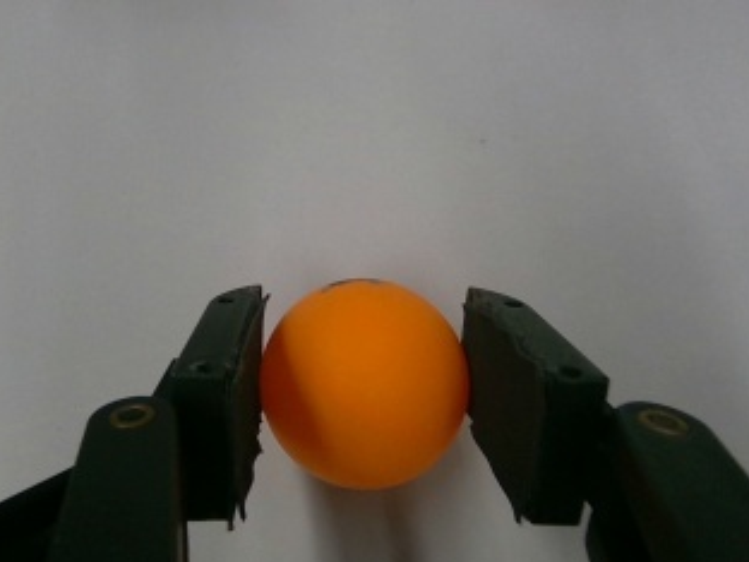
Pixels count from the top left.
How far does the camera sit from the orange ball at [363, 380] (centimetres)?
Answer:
Approximately 7.3cm.
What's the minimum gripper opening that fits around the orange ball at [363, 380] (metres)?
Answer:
0.032m
